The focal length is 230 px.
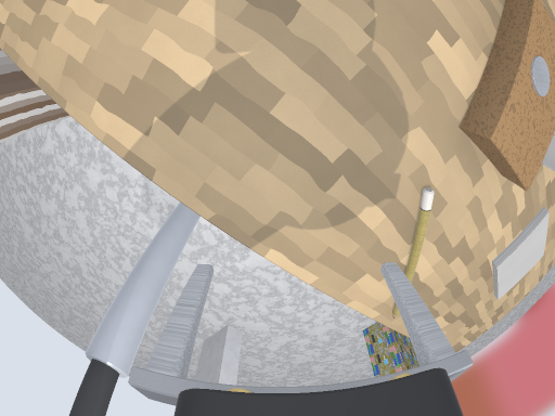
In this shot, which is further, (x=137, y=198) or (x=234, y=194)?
(x=137, y=198)

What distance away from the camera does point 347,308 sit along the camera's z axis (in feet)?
4.526

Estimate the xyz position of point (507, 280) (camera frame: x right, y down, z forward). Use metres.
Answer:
(0.263, 0.082, 0.162)

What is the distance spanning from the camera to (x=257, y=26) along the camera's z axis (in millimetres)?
83

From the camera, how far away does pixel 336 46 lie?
8.7cm

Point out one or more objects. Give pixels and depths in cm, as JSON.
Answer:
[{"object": "tile", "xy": [520, 255], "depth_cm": 14.4}, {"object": "pen", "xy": [418, 236], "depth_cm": 13.2}]

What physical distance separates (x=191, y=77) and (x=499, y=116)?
156mm

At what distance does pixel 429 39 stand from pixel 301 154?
9.7cm

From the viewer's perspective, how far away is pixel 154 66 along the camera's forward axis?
3.55 inches

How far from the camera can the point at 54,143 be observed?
32.63 inches

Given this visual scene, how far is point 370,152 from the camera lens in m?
0.113

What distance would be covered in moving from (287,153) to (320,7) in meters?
0.076

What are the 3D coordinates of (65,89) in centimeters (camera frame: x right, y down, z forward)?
(-13.3, -7.5, 8.8)

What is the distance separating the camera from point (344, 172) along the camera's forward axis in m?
0.119

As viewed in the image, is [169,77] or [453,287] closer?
[169,77]

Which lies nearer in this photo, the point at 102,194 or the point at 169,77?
the point at 169,77

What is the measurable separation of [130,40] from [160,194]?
1019 mm

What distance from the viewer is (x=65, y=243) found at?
1.167 meters
